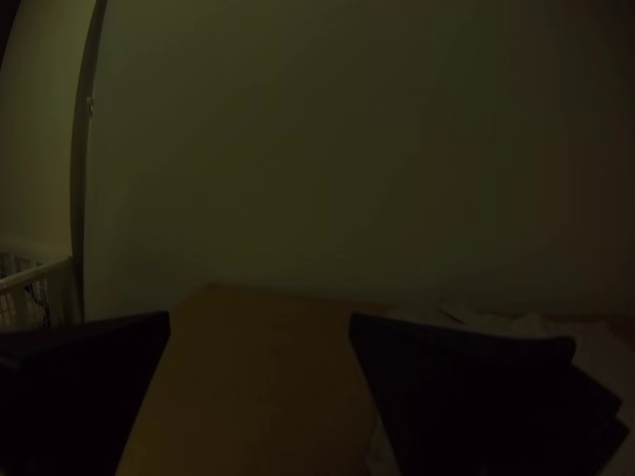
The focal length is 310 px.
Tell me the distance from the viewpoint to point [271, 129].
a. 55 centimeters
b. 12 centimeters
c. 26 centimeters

a

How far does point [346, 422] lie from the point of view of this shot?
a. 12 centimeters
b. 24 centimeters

b

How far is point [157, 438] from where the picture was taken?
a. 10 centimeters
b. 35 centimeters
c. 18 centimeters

c

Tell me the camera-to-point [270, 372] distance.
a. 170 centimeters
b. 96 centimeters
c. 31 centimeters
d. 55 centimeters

c

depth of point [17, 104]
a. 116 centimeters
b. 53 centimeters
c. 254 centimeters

b

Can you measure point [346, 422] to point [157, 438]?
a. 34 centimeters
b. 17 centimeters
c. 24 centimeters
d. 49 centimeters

b

